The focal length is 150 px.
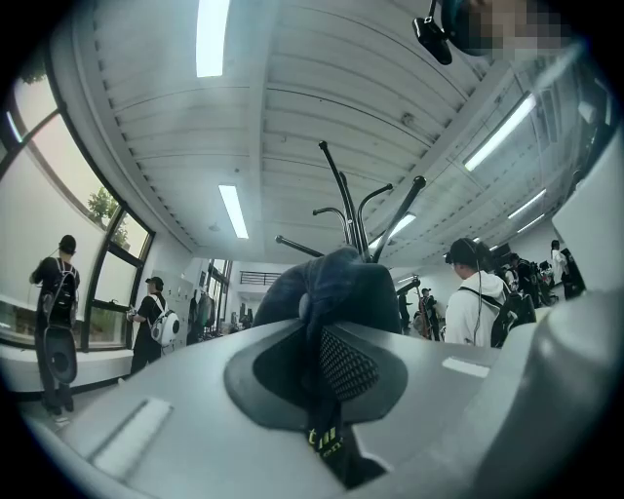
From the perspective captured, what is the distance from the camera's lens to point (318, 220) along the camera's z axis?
2613 mm

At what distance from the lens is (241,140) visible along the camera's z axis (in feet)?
4.077

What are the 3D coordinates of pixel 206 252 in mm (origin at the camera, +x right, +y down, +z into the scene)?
(-2730, 114, 3338)

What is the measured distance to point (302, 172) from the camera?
1.681 meters

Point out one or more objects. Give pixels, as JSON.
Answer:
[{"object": "dark fabric", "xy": [336, 288]}]

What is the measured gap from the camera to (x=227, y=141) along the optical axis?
1223 mm

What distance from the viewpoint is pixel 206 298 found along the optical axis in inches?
132.62

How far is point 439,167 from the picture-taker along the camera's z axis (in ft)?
4.393

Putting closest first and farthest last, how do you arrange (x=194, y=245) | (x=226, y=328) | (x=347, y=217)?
(x=347, y=217) < (x=194, y=245) < (x=226, y=328)

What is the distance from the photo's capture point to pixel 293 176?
1.740m

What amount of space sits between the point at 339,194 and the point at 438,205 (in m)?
1.936

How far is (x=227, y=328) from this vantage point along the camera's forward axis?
4488mm

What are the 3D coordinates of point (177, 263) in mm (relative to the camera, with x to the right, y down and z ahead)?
(-2925, 332, 2559)

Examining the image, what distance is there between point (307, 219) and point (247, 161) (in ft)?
4.550

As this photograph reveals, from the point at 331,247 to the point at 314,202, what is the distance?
164.7 cm

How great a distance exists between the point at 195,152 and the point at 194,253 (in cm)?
279.9

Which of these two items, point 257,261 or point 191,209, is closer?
point 191,209

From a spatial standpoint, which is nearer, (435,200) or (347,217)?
(347,217)
